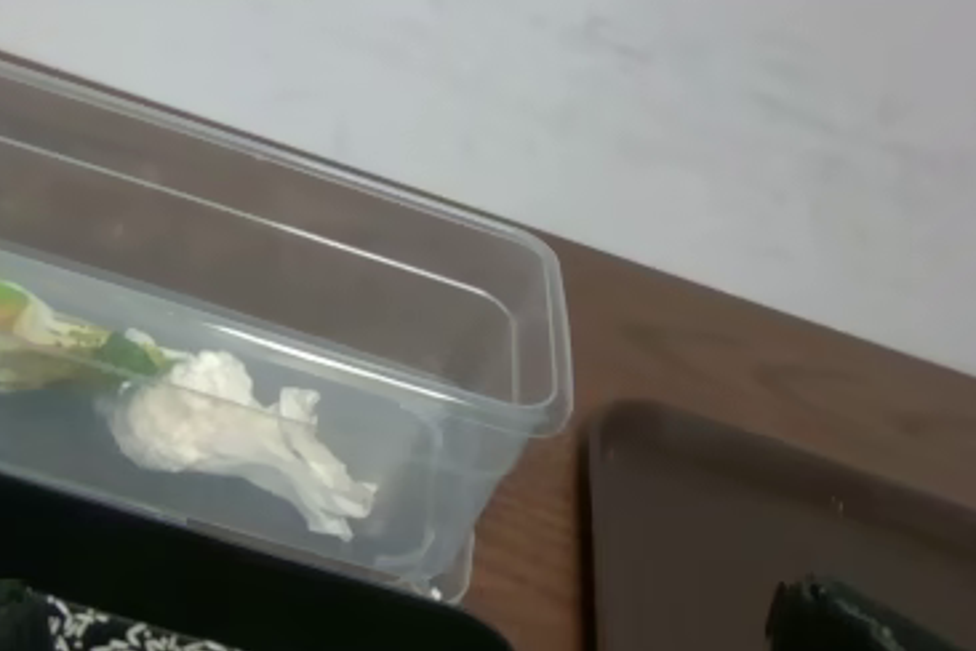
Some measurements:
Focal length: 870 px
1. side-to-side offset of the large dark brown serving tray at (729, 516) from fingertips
right: 15.8cm
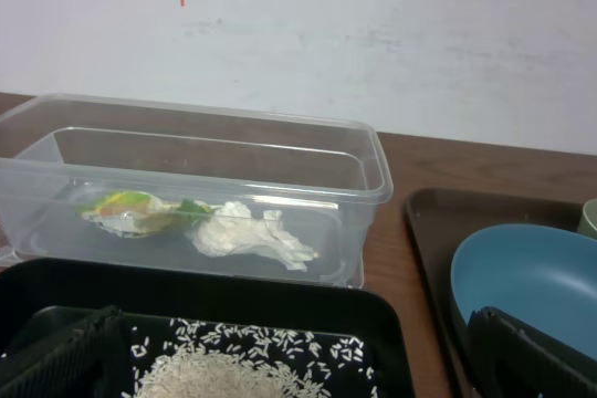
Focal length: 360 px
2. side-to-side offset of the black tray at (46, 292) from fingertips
left: 18.0cm
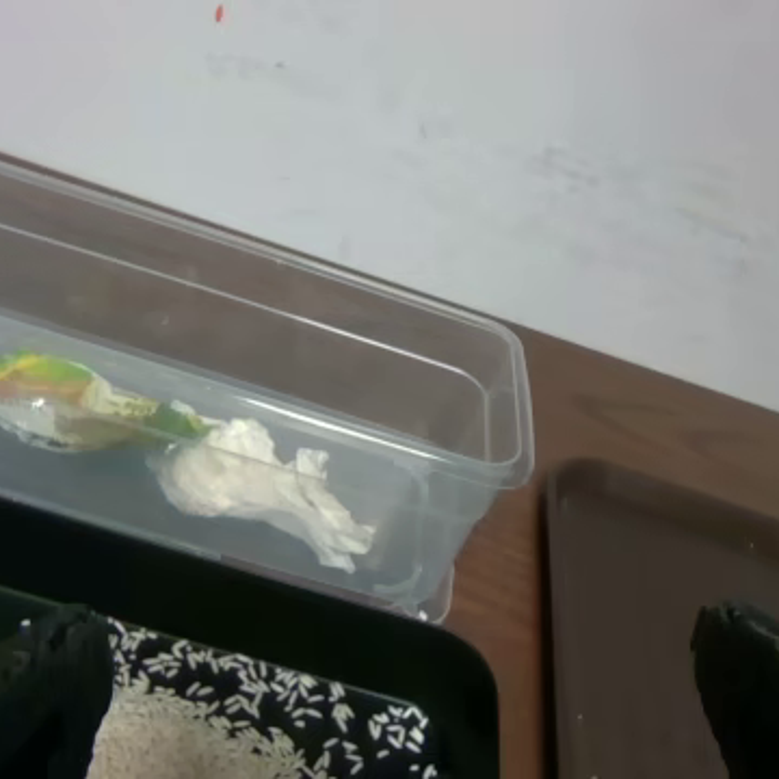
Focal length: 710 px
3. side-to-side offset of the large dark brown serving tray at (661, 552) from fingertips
right: 15.8cm
